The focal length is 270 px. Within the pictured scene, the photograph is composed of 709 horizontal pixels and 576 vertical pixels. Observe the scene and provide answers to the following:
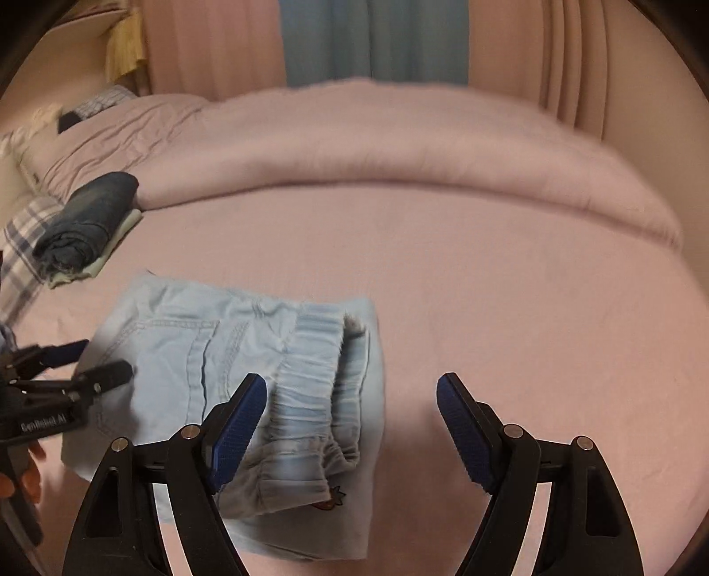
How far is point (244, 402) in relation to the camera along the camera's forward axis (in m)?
0.09

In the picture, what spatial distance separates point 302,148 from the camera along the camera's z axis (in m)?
0.30

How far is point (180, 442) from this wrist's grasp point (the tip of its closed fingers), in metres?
0.09

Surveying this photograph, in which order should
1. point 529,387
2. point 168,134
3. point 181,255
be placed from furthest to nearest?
point 168,134, point 181,255, point 529,387

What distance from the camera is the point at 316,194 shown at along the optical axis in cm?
30.7

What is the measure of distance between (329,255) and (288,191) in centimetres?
14.1

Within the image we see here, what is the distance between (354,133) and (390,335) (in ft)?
0.88

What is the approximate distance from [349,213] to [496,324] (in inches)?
7.19

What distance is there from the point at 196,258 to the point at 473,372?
276mm

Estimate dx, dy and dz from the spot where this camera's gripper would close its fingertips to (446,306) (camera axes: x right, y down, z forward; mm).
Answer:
(68, -32, 70)

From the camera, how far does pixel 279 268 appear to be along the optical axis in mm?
230

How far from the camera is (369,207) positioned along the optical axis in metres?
0.28

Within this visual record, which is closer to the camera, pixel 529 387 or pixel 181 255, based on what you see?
pixel 529 387

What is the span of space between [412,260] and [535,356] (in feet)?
0.43

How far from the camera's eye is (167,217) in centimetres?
31.9

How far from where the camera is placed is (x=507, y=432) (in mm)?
67

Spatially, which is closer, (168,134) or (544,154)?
(544,154)

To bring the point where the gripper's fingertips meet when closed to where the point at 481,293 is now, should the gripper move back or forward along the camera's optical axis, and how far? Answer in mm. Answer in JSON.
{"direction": "forward", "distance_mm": 76}

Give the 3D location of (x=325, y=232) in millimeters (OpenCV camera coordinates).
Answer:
(-29, -66, 259)

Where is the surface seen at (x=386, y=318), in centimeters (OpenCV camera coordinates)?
(2.3, 1.3, 19.5)

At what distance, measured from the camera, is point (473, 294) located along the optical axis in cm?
20.5

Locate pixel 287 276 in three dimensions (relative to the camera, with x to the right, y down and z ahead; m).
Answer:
(-0.057, -0.020, 0.224)

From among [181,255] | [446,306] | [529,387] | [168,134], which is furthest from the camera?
[168,134]

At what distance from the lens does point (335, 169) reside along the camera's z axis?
30.6cm

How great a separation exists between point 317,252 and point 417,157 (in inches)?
6.92

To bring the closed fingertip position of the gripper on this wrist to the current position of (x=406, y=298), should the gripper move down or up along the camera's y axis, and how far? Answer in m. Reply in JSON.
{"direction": "up", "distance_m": 0.038}

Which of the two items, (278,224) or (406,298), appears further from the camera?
(278,224)
